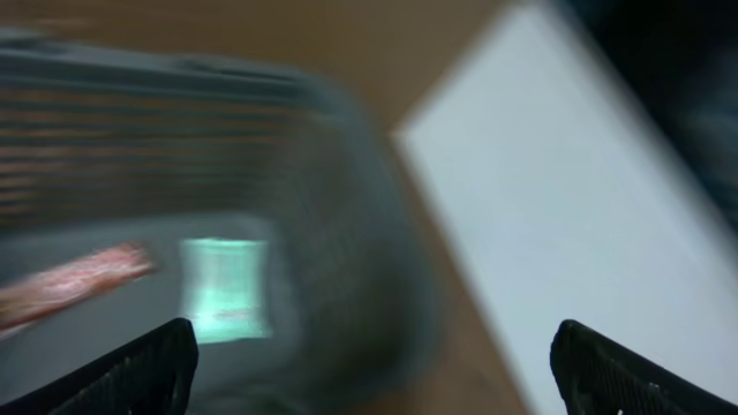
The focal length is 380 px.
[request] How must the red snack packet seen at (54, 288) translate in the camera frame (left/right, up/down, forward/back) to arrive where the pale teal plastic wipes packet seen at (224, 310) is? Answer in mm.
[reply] right 146 millimeters, down 43 millimeters and forward 76 millimeters
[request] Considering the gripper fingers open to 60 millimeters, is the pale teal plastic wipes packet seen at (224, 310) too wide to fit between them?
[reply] yes
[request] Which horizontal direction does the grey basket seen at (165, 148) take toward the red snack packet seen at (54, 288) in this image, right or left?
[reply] left
